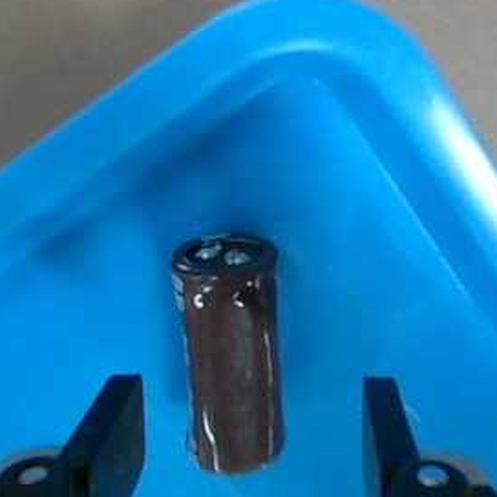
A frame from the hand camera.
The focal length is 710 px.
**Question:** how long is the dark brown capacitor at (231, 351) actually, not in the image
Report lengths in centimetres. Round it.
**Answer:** around 7 cm

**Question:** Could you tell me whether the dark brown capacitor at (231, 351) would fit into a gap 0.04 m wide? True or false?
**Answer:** true

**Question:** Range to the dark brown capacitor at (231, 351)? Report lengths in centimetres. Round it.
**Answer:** around 18 cm

